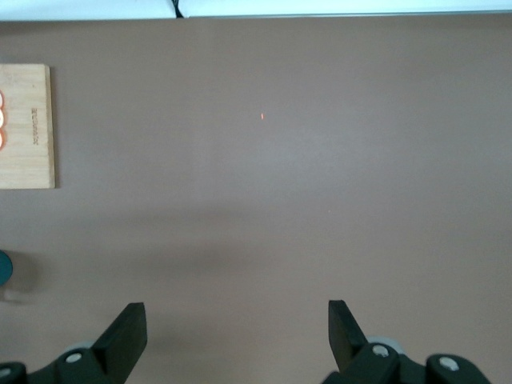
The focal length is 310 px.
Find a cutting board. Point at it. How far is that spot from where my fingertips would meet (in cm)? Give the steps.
Where the fingertips would meet: pixel (237, 306), depth ~ 16.4 cm
Cutting board: pixel (27, 168), depth ~ 59.3 cm
Forward = object depth - fingertip depth = 59.3 - 16.4 = 42.9 cm
Right of the fingertips ~ -43.5 cm
Down from the fingertips ~ -10.8 cm
Distance = sqrt(forward**2 + right**2 + down**2) = sqrt(42.9**2 + (-43.5)**2 + (-10.8)**2) = 62.0 cm
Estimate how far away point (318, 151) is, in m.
0.614
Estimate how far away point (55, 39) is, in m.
0.598
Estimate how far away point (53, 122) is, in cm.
60.5
